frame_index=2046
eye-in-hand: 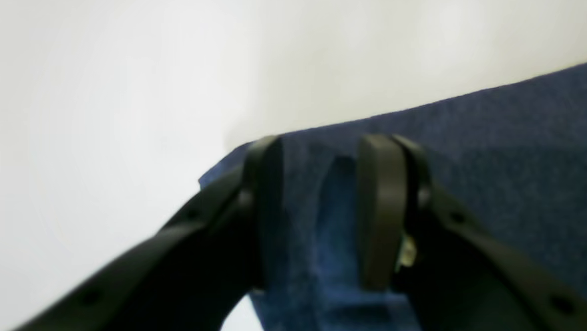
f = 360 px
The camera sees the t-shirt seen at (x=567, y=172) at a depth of 13.3 centimeters.
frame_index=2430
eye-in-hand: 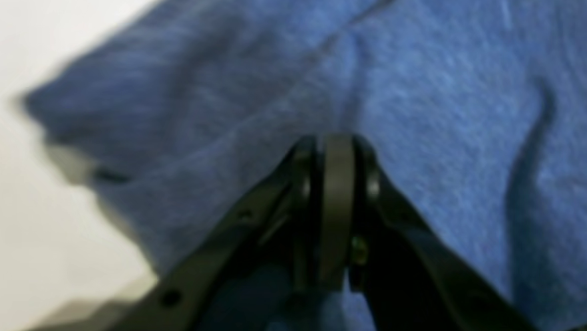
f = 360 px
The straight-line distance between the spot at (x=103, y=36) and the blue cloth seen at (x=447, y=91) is 13.4 centimeters.
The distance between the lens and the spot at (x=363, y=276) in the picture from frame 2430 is 9.6 centimeters.
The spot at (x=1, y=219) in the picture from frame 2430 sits 11.0 centimeters from the camera.
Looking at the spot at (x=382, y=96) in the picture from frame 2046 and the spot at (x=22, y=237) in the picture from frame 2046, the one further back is the spot at (x=22, y=237) in the picture from frame 2046.
